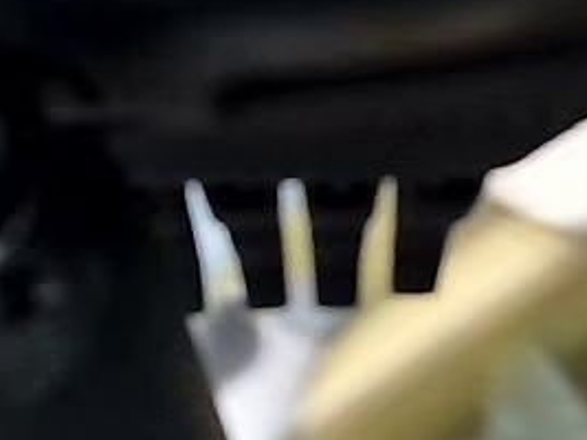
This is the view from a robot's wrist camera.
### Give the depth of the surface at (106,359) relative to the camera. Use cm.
6.1 centimetres

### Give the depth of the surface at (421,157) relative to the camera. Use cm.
6.4 centimetres

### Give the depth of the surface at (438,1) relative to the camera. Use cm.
4.9 centimetres

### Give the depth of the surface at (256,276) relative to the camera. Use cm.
13.4 centimetres

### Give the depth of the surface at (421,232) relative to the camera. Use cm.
11.2 centimetres

